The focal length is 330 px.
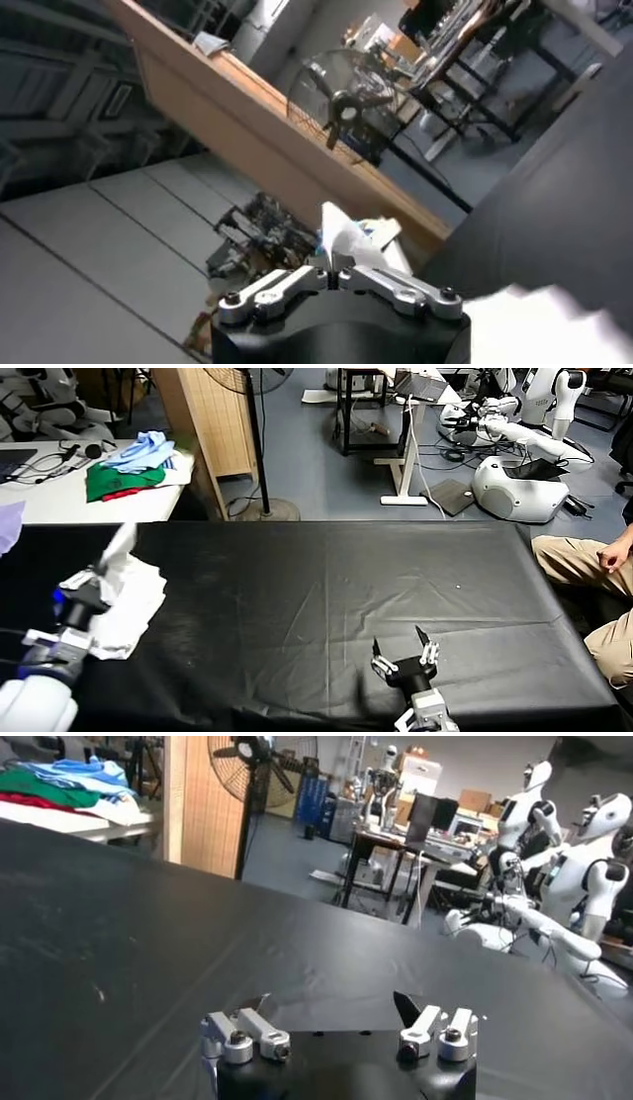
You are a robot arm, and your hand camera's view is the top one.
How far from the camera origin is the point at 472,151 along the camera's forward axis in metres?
2.756

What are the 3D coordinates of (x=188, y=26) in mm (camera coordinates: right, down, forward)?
(-1755, -2142, 4406)

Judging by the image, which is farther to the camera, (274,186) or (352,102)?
(274,186)

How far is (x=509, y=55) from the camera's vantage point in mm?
3423

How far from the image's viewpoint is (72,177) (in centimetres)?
465.9

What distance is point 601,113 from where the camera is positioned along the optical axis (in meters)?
0.445

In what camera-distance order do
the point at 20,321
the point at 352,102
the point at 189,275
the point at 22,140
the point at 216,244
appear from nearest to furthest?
the point at 352,102, the point at 20,321, the point at 22,140, the point at 189,275, the point at 216,244

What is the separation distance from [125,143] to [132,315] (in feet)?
9.195

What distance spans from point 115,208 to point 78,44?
2302mm

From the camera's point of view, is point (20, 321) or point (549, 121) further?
point (20, 321)

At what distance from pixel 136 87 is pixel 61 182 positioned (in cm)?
167.6

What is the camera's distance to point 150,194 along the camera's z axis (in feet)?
17.900

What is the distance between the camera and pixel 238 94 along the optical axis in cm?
100.6

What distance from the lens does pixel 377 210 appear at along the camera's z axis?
1180 mm

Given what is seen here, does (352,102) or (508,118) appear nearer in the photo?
(352,102)

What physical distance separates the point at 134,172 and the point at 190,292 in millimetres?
2472

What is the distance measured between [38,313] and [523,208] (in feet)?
14.477

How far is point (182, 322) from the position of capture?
13.450 ft

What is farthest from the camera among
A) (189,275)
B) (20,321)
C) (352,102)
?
(189,275)

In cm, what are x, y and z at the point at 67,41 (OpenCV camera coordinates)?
(-270.9, -154.5, 349.8)

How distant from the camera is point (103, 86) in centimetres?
424.8

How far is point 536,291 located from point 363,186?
71.5 centimetres

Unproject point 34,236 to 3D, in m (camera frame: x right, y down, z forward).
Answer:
(-3.374, 0.624, 3.840)
